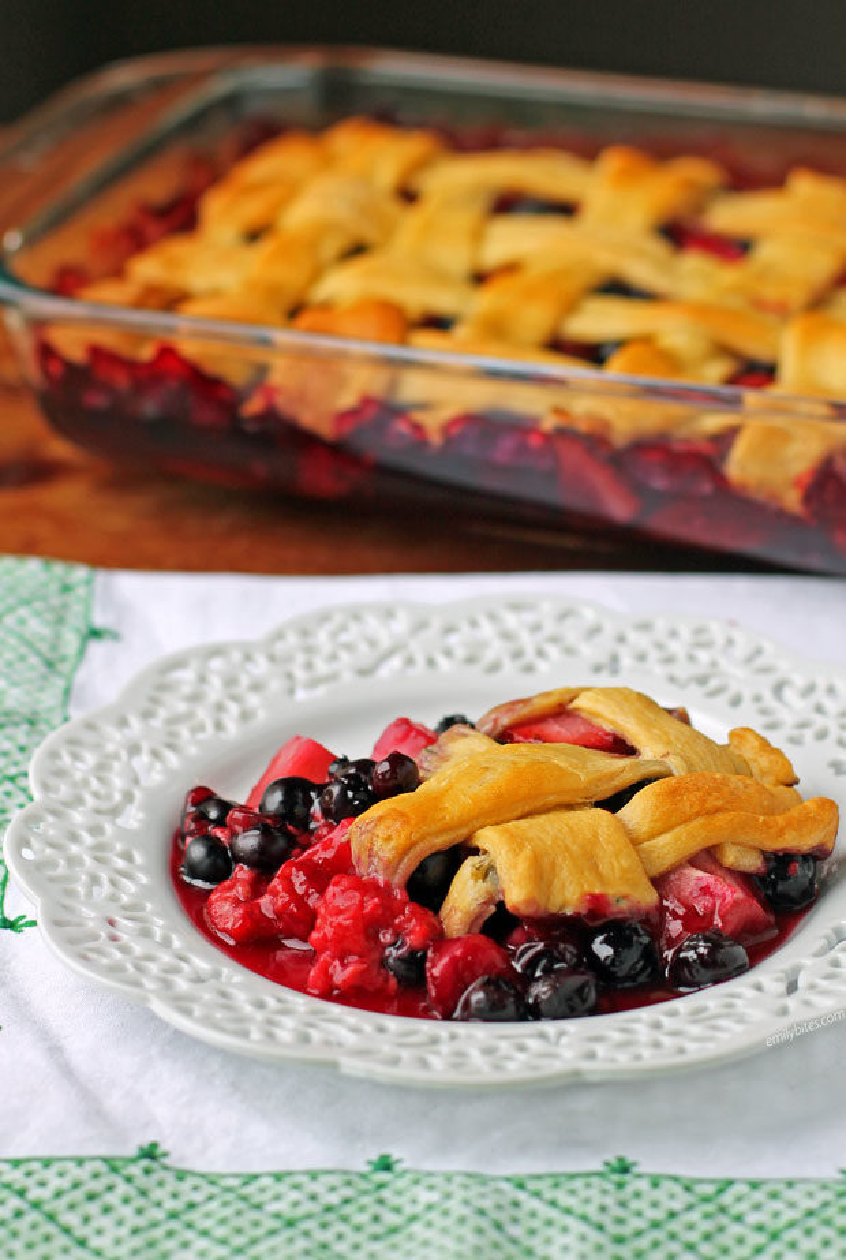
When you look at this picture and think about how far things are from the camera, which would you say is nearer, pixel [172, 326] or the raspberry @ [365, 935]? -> raspberry @ [365, 935]
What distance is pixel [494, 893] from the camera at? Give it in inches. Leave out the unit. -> 18.1
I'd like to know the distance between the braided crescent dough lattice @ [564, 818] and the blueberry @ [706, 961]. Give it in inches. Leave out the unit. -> 1.6
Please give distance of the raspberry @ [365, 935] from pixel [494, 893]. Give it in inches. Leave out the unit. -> 1.0
